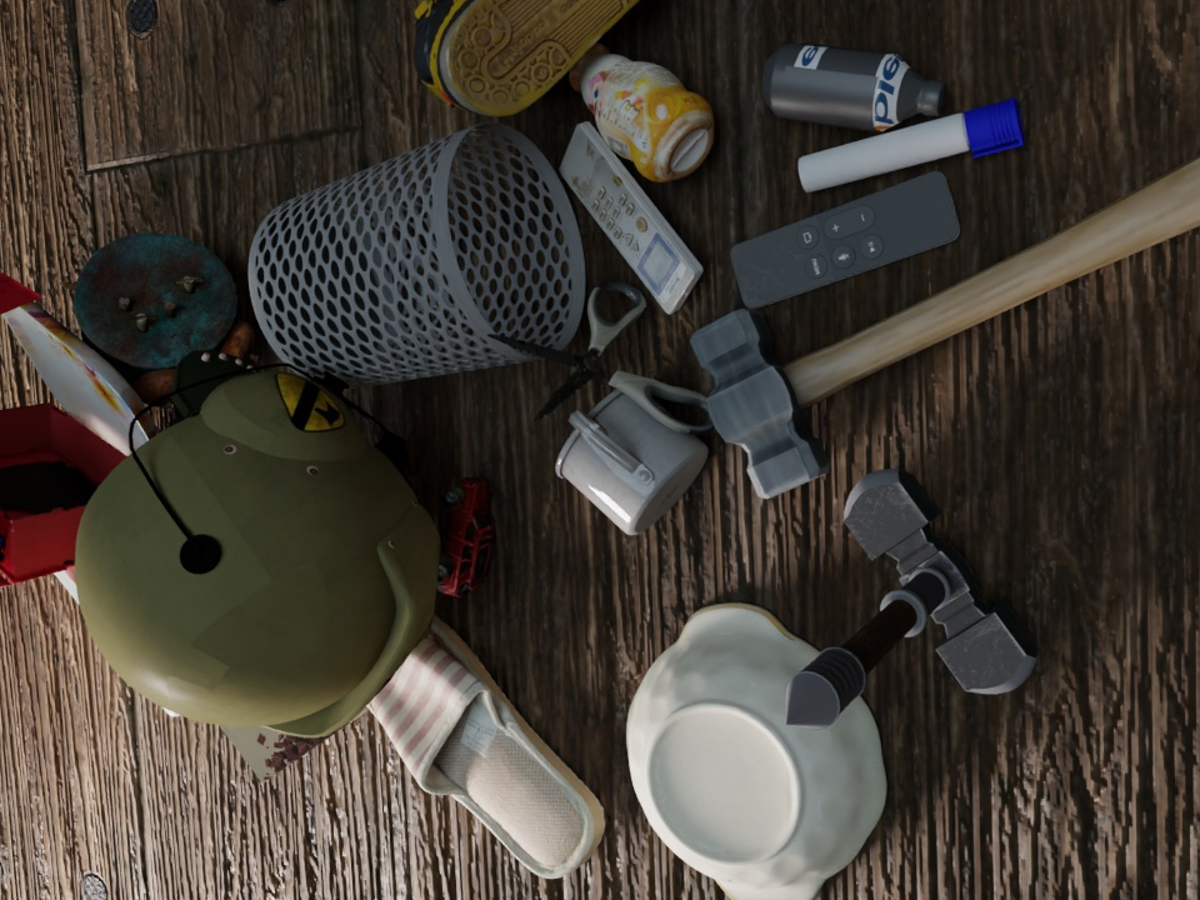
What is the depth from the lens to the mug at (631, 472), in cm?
76.0
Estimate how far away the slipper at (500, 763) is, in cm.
87.6
